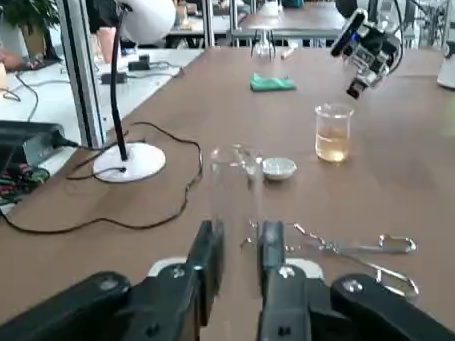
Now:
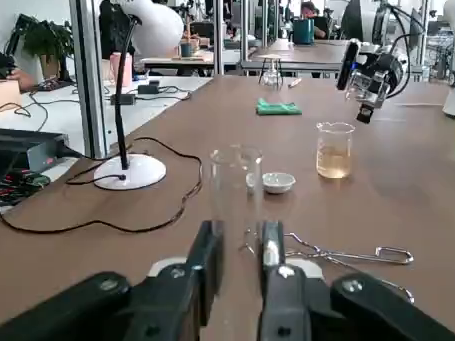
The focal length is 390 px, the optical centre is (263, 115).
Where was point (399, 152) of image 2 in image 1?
[395, 129]
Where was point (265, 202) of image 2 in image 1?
[266, 192]
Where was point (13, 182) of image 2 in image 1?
[12, 178]
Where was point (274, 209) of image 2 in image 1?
[275, 197]
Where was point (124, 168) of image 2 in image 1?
[124, 159]
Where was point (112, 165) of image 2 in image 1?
[111, 156]
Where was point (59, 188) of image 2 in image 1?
[59, 183]
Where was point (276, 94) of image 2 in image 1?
[269, 67]
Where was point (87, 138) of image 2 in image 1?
[82, 126]
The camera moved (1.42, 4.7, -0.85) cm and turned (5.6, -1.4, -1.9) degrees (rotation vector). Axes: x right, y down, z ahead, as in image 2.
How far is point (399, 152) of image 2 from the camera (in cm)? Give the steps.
Match in image 1: (395, 129)
Lens distortion: small
Without the rotation = (395, 129) rotated by (-5.6, 1.4, 1.9) degrees = (406, 172)
Shift in y = 172 - 152 = 20 px
Pixels from centre = 172 - 115 = 57 px
Depth = (focal length * move down - pixels from centre * move ahead) / shift = (390 * 4.7 - 57 * (-0.85)) / 20 = (1833 - (-48.45)) / 20 = 1881.45 / 20 = 94.1 cm
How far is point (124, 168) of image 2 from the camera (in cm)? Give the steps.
Match in image 1: (124, 159)
Lens distortion: small
Without the rotation = (124, 159) rotated by (-5.6, 1.4, 1.9) degrees = (131, 193)
Shift in y = 193 - 168 = 25 px
Pixels from centre = 193 - 115 = 78 px
Depth = (focal length * move down - pixels from centre * move ahead) / shift = (390 * 4.7 - 78 * (-0.85)) / 25 = (1833 - (-66.3)) / 25 = 1899.3 / 25 = 76.0 cm
